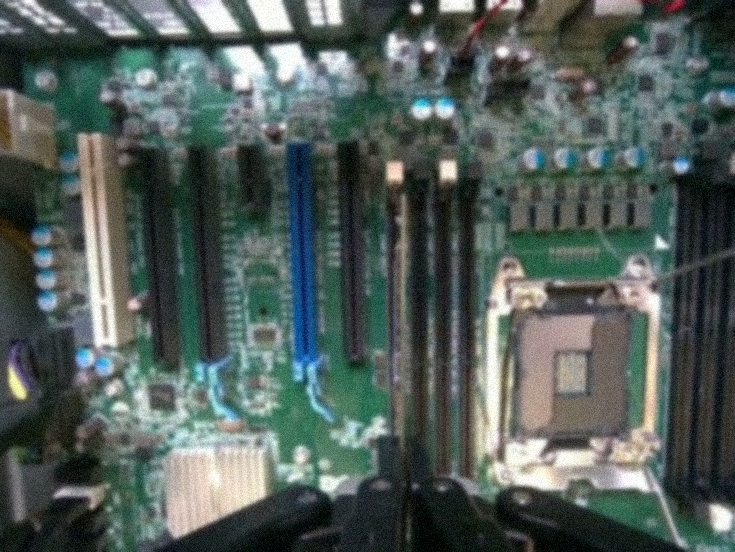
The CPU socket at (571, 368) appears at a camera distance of 20 cm.
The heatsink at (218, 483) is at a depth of 20 cm.
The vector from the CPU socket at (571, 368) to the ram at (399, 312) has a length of 8 cm.
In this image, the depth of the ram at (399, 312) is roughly 20 cm.
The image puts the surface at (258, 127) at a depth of 19 cm.
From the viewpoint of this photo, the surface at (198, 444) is 21 cm away.
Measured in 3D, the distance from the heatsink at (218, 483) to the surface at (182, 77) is 18 cm.
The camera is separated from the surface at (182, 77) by 19 cm.
